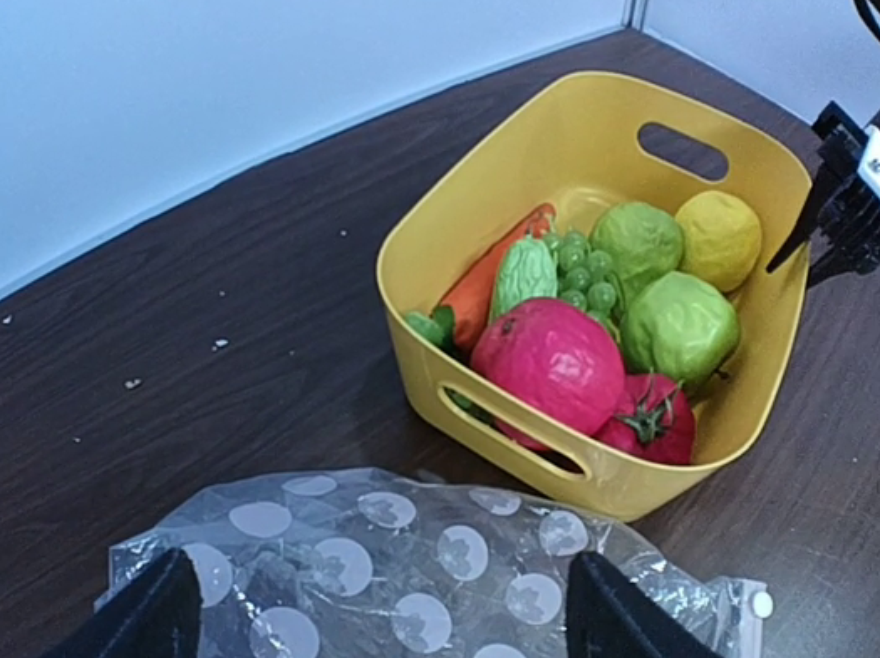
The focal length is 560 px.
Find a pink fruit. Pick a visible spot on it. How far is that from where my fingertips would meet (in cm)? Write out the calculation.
Where the fingertips would meet: at (382, 584), depth: about 9.3 cm
Pink fruit: at (550, 360), depth: about 24.9 cm
Ahead = object depth - fingertip depth = 24.9 - 9.3 = 15.6 cm
Right of the fingertips: about 7.9 cm
Down from the fingertips: about -2.2 cm
Total distance = sqrt(ahead^2 + right^2 + down^2) = sqrt(15.6^2 + 7.9^2 + (-2.2)^2) = 17.6 cm
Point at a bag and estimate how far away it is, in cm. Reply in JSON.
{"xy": [379, 536], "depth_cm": 22.5}
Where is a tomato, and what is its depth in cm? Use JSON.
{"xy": [647, 419], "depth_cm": 26.5}
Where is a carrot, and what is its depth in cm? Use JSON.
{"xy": [483, 282], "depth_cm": 36.8}
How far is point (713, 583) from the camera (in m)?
0.253
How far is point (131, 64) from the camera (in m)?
0.425
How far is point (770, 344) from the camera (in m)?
0.259
